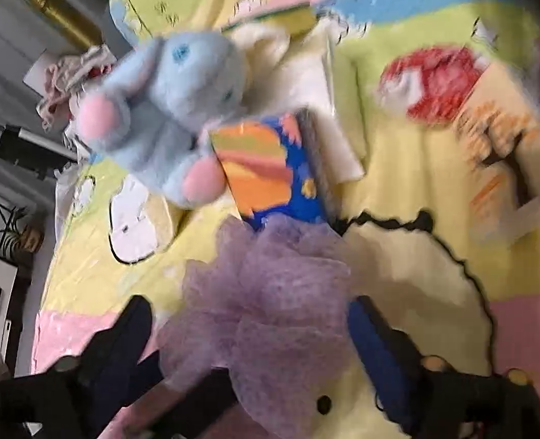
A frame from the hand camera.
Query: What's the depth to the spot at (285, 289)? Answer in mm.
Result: The spot at (285, 289) sits about 131 millimeters away.
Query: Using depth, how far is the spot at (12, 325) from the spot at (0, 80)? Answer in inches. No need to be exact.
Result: They're about 58 inches apart.
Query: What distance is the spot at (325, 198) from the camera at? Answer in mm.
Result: The spot at (325, 198) sits about 160 millimeters away.
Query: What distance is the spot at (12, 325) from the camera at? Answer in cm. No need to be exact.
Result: Around 143 centimeters.
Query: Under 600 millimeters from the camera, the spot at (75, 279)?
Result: yes
